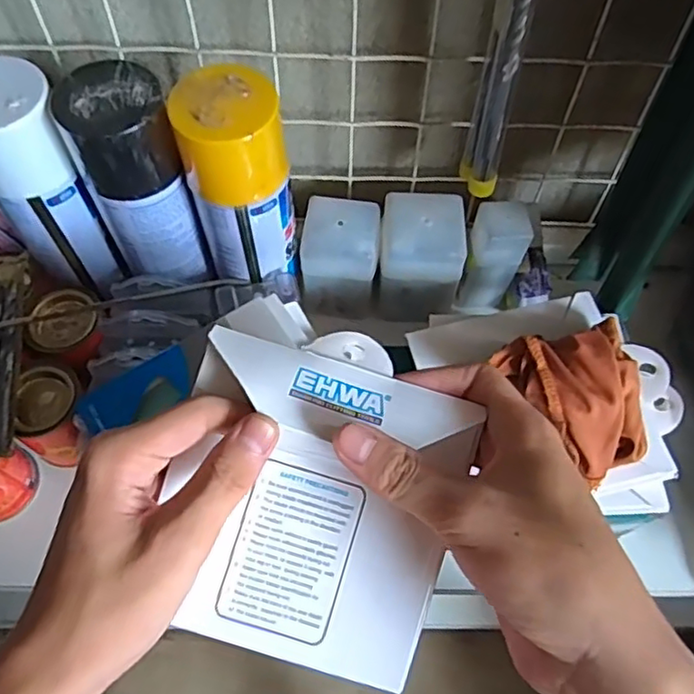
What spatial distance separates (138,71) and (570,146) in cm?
33.2

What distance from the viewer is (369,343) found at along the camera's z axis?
0.994 ft

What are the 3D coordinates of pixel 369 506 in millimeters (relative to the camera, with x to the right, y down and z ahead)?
(11, 72, 283)

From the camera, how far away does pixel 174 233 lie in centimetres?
43.5

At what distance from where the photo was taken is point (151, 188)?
1.300 ft

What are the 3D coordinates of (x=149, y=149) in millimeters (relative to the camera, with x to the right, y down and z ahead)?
(-115, -115, 373)

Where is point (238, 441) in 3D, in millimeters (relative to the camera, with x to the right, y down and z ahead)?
(-44, 39, 257)

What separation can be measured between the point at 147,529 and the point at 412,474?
0.340 feet

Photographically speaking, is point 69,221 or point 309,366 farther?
point 69,221

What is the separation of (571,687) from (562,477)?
0.073 metres

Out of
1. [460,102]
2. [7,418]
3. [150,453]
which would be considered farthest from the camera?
[460,102]

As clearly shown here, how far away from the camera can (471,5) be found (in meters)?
0.413

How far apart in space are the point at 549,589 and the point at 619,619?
2.5cm

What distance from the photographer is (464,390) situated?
28.6cm

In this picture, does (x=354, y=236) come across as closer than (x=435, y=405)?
No

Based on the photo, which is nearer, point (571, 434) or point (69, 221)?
point (571, 434)

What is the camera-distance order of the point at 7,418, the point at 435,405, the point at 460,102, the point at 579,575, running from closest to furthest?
the point at 579,575 < the point at 435,405 < the point at 7,418 < the point at 460,102

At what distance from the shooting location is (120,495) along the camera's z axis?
24.5cm

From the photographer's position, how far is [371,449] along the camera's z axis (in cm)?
24.9

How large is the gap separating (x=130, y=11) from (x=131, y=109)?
10.7 centimetres

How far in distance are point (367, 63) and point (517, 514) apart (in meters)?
0.338

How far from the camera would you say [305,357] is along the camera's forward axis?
0.286m

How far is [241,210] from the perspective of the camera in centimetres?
40.1
